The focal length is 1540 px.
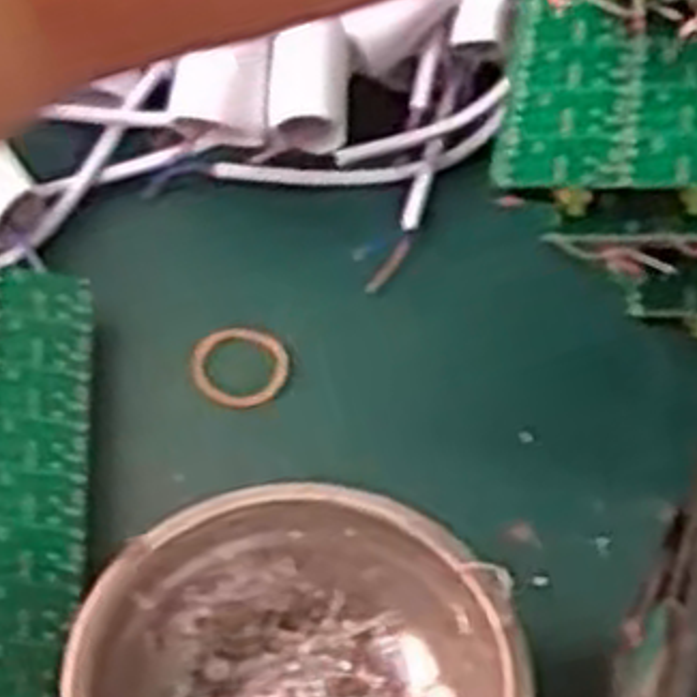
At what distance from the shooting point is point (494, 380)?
54.0cm

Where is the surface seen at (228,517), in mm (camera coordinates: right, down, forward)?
(-37, 52, 466)

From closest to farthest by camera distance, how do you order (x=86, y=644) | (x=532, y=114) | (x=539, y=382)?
(x=86, y=644) < (x=532, y=114) < (x=539, y=382)

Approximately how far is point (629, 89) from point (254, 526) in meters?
0.178

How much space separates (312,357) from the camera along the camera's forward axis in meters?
0.544

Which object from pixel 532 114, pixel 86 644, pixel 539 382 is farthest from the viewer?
pixel 539 382

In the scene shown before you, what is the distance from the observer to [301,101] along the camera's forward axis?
1.819 feet

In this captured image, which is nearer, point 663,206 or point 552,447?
point 663,206

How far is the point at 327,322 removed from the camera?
21.68 inches

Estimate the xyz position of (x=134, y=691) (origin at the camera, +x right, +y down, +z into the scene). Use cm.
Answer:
(-6.4, 10.2, 44.8)

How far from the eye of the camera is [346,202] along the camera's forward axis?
1.941 feet

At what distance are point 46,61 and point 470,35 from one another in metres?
0.307

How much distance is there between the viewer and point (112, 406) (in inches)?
21.22

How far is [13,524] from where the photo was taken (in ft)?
1.565

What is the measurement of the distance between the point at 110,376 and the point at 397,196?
0.130 m

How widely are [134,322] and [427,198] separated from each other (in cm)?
12.1

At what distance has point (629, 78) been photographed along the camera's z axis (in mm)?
492

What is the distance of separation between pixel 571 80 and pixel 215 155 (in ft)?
0.491

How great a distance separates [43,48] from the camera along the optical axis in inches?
12.10

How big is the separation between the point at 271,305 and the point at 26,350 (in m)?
0.090

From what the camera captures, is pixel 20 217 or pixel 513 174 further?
pixel 20 217

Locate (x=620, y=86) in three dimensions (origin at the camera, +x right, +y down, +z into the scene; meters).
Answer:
(0.084, -0.080, 0.490)

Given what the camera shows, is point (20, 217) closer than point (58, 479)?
No
